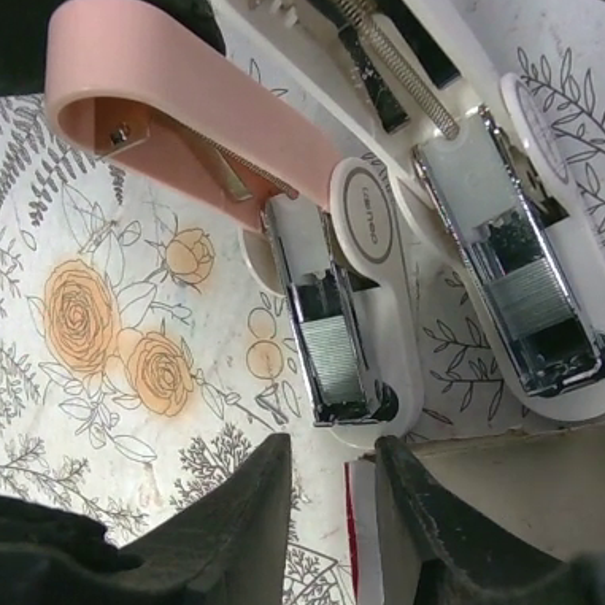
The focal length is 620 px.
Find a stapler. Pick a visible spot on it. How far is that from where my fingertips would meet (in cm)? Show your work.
Where the fingertips would meet: at (332, 451), depth: about 14.9 cm
Stapler: at (483, 188), depth: about 11.6 cm
Forward = object depth - fingertip depth = 11.6 - 14.9 = -3.3 cm
Right of the fingertips: about 2.8 cm
Down from the fingertips: about -5.3 cm
Distance = sqrt(forward^2 + right^2 + down^2) = sqrt((-3.3)^2 + 2.8^2 + (-5.3)^2) = 6.8 cm
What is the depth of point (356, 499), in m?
0.159
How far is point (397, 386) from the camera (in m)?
0.146
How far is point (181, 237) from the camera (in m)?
0.182
